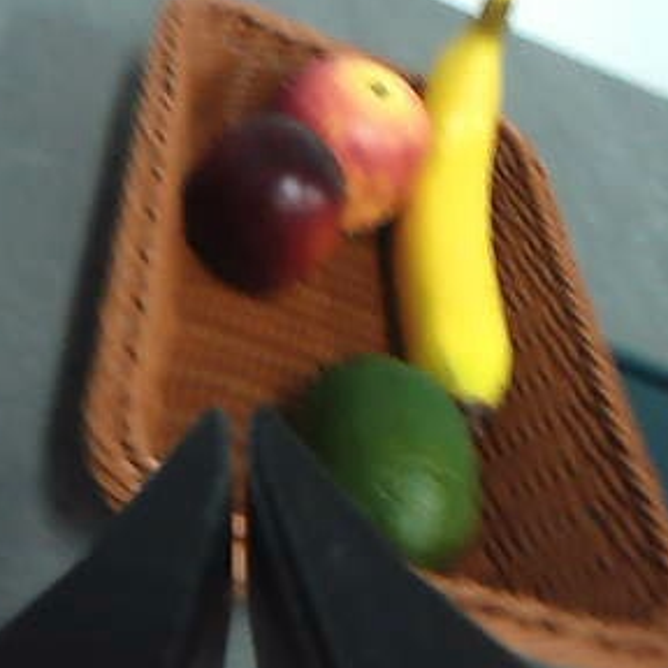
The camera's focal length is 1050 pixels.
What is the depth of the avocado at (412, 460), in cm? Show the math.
Actual span ≈ 6.5 cm
Edges: (331, 368), (474, 532)
Apparent span = √((474 - 331)² + (532 - 368)²) = 218 px
Depth = focal length × actual span / apparent span = 1050 × 6.5 / 218 = 31.3 cm
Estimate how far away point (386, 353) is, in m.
0.42
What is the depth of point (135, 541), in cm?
9.0
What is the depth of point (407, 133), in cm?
43.0
